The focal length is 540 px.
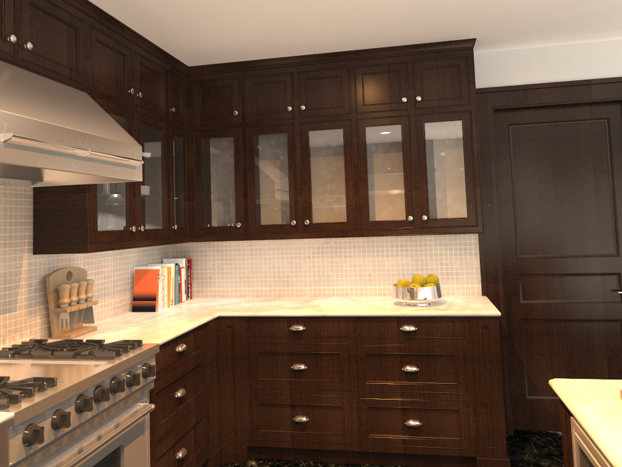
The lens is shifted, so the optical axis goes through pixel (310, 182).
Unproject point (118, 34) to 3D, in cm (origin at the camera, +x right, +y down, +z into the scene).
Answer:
(-107, -82, 297)

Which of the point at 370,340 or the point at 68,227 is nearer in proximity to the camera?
the point at 68,227

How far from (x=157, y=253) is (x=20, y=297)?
1379 mm

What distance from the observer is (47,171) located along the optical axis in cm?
258

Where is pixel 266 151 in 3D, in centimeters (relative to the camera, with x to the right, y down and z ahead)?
(-30, -21, 371)

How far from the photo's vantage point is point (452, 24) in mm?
3198

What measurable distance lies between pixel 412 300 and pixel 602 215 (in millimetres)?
1485

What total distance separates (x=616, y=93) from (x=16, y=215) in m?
3.65

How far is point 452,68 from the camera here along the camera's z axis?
3.50 metres

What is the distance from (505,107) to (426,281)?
133 centimetres

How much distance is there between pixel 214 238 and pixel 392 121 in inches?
57.5

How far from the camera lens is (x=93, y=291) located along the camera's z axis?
123 inches

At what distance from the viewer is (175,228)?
3.50m

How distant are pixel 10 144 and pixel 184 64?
2163mm

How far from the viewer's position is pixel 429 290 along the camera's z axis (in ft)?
10.7

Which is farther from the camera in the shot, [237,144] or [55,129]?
[237,144]

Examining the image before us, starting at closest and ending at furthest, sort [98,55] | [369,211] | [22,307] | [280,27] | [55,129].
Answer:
[55,129] → [22,307] → [98,55] → [280,27] → [369,211]

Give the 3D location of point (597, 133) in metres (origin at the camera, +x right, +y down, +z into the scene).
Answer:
(1.96, -0.34, 3.66)

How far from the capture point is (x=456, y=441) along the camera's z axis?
3.05 metres

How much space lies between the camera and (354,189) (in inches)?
140

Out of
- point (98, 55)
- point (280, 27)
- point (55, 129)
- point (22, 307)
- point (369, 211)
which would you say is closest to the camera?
point (55, 129)

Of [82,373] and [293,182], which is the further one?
[293,182]

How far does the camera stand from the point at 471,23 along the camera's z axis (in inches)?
126
